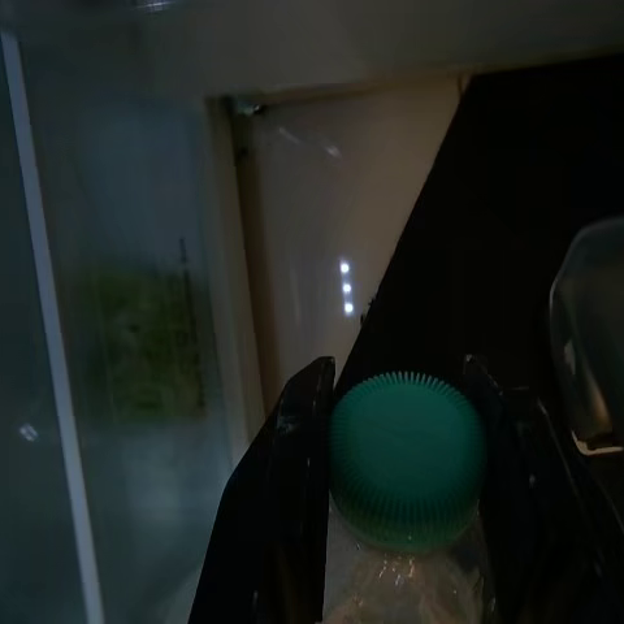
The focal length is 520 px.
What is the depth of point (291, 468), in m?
0.075
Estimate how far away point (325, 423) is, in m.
0.086
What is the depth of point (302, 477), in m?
0.073
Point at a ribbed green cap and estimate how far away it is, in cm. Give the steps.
Position in the image: (407, 434)
Opposite edges: (408, 373), (408, 550)
Span in the image = 550 - 373 = 177 px
True span ≈ 3.0 cm
Distance from the camera = focal length × true span / span in the image = 520 × 3.0 / 177 = 8.8 cm
